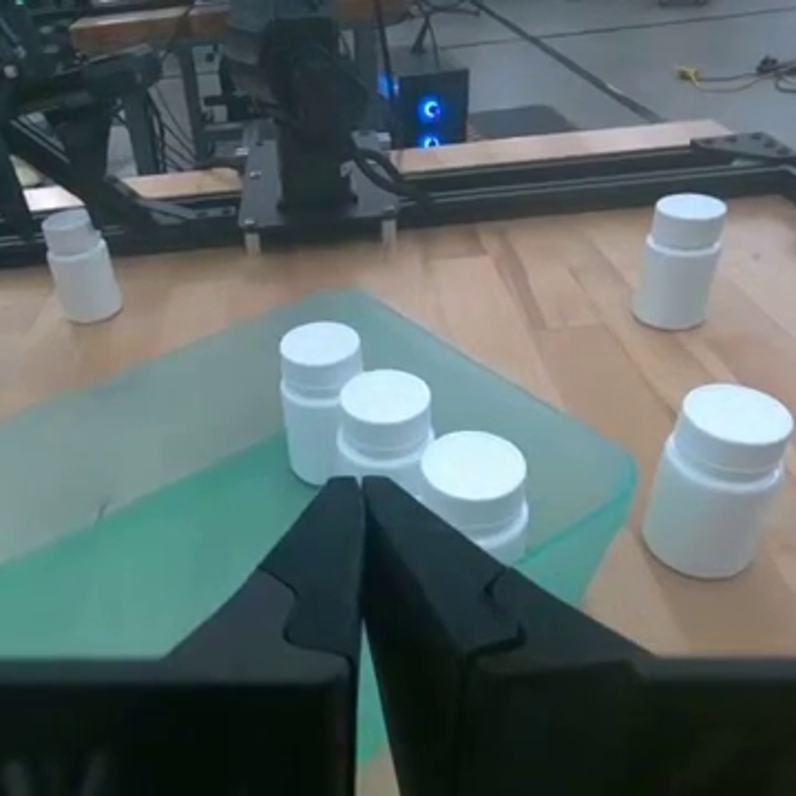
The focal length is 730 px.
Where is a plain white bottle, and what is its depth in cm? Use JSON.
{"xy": [726, 445], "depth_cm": 25.3}
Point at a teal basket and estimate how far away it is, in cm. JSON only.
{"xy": [58, 538], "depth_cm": 33.8}
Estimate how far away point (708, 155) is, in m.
0.592
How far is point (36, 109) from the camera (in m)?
0.444
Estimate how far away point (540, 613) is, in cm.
6.6
